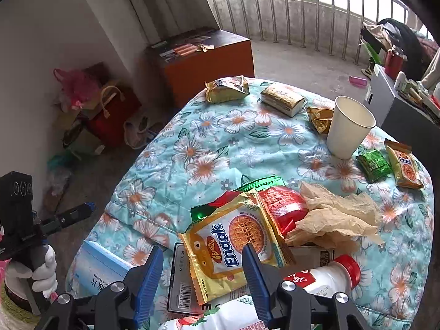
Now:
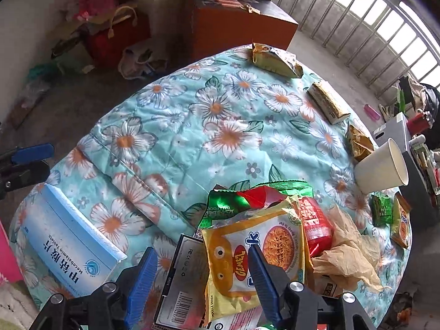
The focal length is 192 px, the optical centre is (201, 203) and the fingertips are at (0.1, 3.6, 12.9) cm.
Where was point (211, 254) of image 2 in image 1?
[193, 249]
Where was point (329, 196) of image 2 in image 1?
[305, 178]
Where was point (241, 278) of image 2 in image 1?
[218, 260]
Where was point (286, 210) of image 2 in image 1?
[243, 202]
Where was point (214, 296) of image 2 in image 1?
[204, 280]
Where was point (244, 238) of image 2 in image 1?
[209, 230]
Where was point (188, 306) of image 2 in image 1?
[189, 293]
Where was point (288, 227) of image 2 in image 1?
[249, 214]
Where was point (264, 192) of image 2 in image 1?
[226, 195]
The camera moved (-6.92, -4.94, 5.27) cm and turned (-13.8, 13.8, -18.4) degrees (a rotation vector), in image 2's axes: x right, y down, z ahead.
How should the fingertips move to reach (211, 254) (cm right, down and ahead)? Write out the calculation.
Match in image 1: (193, 249)
Lens distortion: small
Corrected for the turn = (193, 249) rotated by (13.8, -13.8, 18.4) degrees = (139, 191)
Parallax in x = 139 - 211 = -72 px
Pixels from centre = 139 - 201 = -62 px
Depth = (focal length × move right - pixels from centre × move ahead) / parallax = (192 × (-6.92) - (-62) × 5.27) / (-72) = (-1328.64 - (-326.74)) / (-72) = -1001.9 / (-72) = 13.9 cm
Right of the camera = (x - centre x) × depth / focal length = (211 - 201) × 13.9 / 192 = 0.7 cm
Down from the camera = (y - centre y) × depth / focal length = (254 - 203) × 13.9 / 192 = 3.7 cm
From the fingertips = (right, down, depth) - fingertips = (0.7, 3.7, 13.9) - (0.1, 3.6, 12.9) = (0.6, 0.1, 1.0) cm
Is that point where the fingertips would close? maybe
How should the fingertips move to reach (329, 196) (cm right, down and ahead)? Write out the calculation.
Match in image 1: (305, 178)
Lens distortion: too large to triangulate
Depth ≈ 21.8 cm
Right of the camera ≈ 17.4 cm
Down from the camera ≈ -1.0 cm
From the fingertips = (right, down, depth) - fingertips = (17.4, -1.0, 21.8) - (0.1, 3.6, 12.9) = (17.3, -4.6, 8.9) cm
Is that point where the fingertips would close? no
